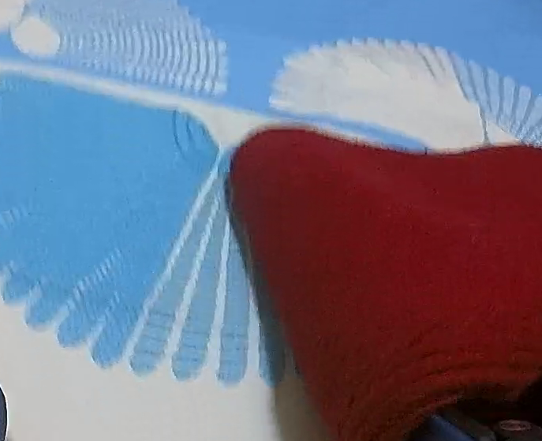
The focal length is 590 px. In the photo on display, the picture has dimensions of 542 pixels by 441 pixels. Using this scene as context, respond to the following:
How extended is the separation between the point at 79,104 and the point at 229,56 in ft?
0.33

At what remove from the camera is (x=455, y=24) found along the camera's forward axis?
0.46m

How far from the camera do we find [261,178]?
22.2 cm

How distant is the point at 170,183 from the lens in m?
0.25

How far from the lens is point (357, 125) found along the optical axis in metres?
0.31

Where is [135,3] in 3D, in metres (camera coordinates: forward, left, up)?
(0.365, 0.087, 0.145)

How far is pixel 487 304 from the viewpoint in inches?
5.51

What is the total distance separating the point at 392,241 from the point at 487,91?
0.857ft

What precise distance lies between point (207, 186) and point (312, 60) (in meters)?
0.14

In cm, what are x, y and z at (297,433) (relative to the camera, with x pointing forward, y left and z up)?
(18.2, -1.0, -6.9)

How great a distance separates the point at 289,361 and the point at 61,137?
14.6 cm

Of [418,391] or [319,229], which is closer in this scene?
[418,391]

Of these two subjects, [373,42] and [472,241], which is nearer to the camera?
[472,241]

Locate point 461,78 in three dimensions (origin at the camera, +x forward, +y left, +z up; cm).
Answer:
(38.5, -13.3, 9.8)

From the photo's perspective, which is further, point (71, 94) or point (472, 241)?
point (71, 94)

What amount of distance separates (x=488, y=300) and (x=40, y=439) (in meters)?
0.14

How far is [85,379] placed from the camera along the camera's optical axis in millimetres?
179

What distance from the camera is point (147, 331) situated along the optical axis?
0.20 m

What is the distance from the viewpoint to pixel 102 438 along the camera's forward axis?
167 millimetres

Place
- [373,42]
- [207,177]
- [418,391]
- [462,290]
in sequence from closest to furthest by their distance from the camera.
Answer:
[418,391] < [462,290] < [207,177] < [373,42]

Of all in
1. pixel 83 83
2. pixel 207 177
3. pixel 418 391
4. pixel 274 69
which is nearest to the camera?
pixel 418 391

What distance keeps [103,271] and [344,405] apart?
11.2 centimetres

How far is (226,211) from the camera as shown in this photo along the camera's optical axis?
0.808ft
